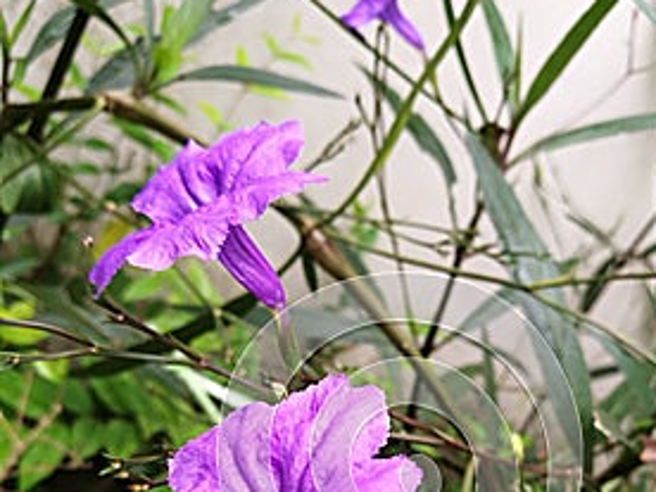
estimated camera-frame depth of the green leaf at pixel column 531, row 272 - 45 cm
